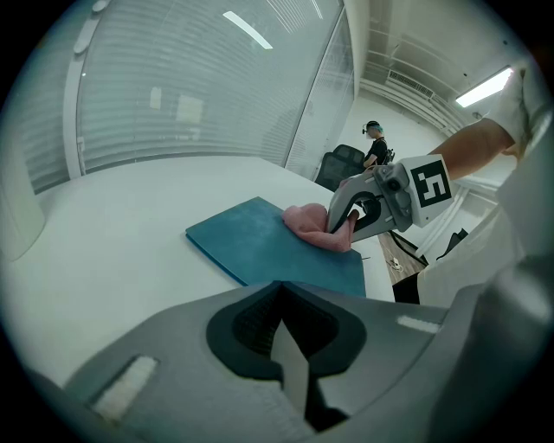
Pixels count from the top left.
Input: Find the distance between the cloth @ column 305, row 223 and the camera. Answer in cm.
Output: 18.6 centimeters
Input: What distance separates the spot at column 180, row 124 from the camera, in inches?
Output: 11.1 inches
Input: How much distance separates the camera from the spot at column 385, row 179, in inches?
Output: 5.6 inches
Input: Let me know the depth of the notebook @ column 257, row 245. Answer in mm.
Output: 149 millimeters
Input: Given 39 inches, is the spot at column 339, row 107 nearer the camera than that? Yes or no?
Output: no
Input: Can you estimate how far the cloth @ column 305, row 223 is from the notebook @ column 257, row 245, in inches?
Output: 3.1 inches
